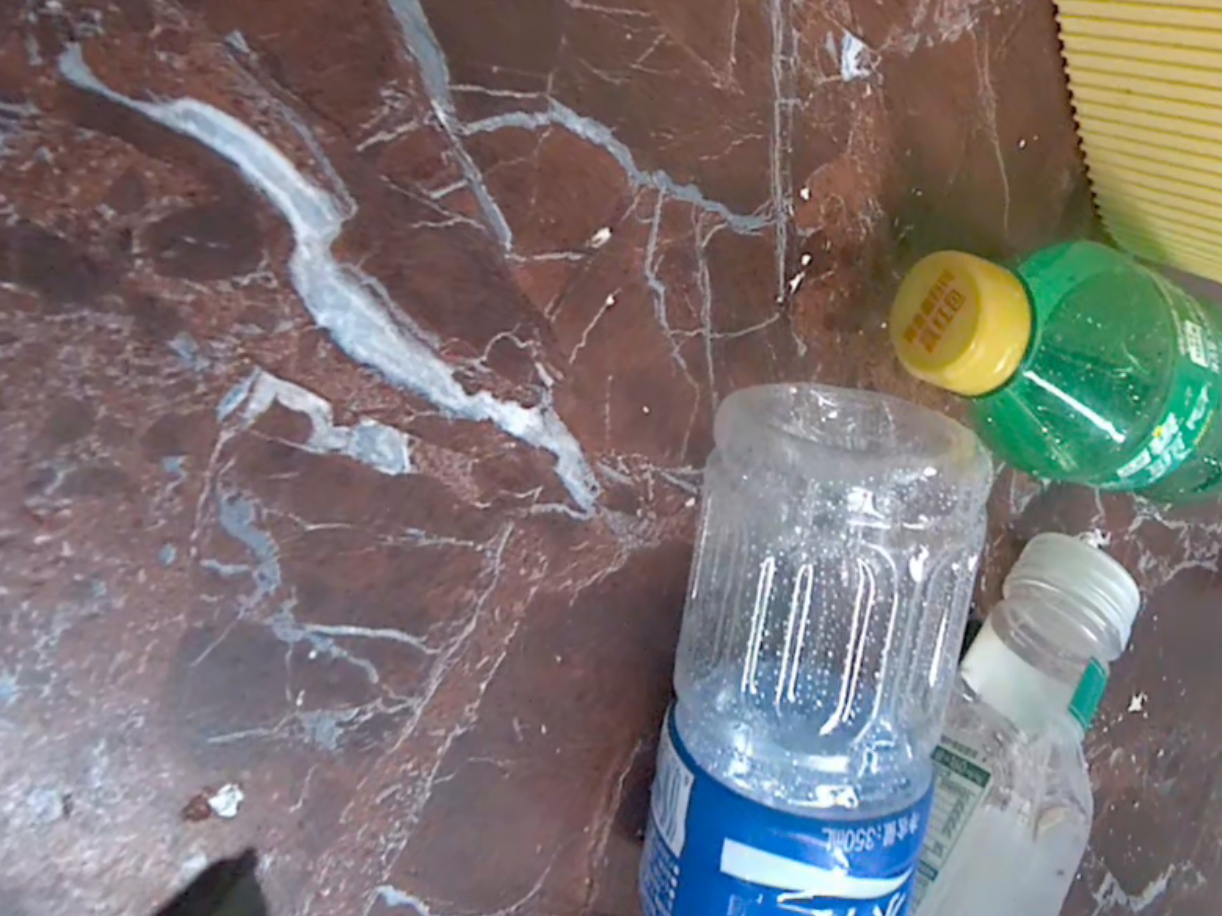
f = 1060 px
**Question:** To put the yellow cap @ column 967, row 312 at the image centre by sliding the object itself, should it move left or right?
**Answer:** left

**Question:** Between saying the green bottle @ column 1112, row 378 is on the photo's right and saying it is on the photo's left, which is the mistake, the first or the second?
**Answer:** the second

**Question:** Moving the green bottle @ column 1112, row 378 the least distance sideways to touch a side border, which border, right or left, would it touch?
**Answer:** right

